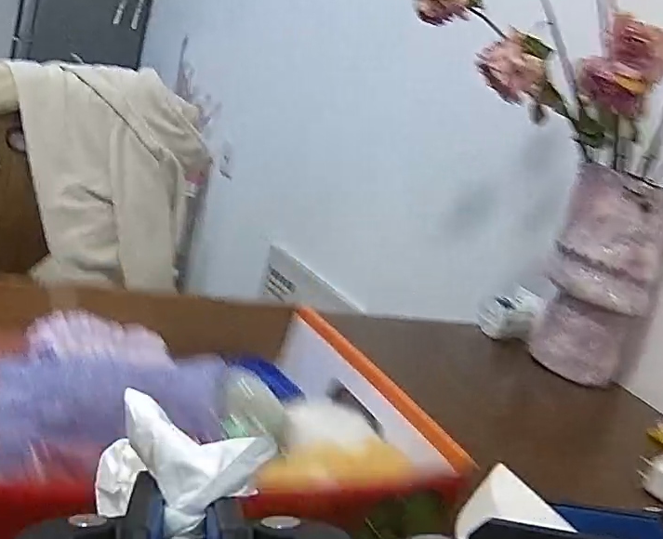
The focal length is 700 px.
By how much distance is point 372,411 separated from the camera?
42.6 cm

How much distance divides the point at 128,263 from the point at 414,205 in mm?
499

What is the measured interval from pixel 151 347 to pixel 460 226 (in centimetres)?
73.7

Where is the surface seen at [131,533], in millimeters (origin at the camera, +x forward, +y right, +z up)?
(99, -30, -41)

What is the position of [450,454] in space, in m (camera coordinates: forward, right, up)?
(0.358, 0.066, -0.096)

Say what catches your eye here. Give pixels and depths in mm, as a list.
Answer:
- pink vase [603,277]: 726 mm
- crumpled white tissue [166,463]: 141 mm

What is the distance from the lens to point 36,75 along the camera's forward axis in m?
1.023

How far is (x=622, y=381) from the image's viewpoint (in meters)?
0.810

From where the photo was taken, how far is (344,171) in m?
1.427

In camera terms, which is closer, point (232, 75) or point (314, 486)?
point (314, 486)

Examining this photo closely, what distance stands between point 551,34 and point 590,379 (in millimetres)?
495

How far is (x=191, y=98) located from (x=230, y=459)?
225.4 cm

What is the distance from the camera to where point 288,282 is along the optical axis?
155.9 cm

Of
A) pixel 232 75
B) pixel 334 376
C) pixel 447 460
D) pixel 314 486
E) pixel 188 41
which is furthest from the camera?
pixel 188 41

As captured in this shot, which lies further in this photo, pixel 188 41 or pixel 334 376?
pixel 188 41

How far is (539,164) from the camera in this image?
967 mm

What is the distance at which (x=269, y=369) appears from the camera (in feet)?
1.665

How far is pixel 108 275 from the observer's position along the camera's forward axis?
3.519 feet
